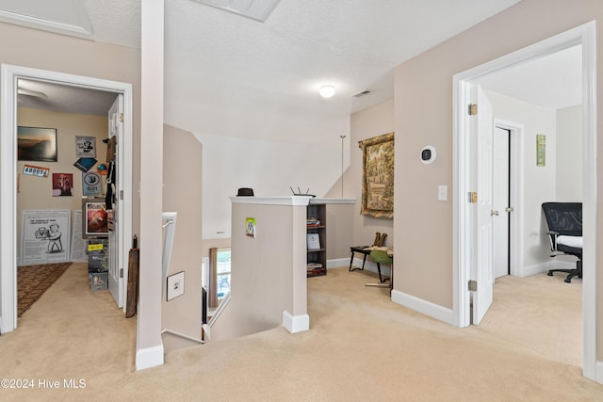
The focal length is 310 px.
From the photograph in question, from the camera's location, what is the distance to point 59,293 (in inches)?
126

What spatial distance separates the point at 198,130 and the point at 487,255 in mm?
4311

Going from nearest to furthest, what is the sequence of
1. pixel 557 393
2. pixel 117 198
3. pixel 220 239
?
pixel 557 393 → pixel 117 198 → pixel 220 239

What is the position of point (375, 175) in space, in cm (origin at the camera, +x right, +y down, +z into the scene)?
(103, -35, 437)

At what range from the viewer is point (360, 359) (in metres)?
1.99

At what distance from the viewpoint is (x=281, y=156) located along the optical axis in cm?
590

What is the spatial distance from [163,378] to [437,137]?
2.63 metres

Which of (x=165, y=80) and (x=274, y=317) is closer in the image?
(x=274, y=317)

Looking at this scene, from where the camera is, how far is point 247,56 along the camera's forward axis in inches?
114

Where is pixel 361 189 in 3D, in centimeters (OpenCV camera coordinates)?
(89, -17, 469)

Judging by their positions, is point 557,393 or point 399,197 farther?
point 399,197

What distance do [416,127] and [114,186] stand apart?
307cm

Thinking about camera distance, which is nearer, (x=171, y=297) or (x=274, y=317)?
(x=274, y=317)

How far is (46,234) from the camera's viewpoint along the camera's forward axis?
460cm

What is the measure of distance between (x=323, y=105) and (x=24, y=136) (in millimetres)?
4268

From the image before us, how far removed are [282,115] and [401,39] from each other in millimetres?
2419

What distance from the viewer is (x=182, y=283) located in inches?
148

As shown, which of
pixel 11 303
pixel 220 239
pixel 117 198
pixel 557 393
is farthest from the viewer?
pixel 220 239

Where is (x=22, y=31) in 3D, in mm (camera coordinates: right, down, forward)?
(-2136, -1297, 2408)

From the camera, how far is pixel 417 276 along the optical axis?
113 inches

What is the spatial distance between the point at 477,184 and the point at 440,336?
1219 millimetres

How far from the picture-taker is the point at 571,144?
4484 millimetres

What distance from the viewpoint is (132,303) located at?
2.58 metres
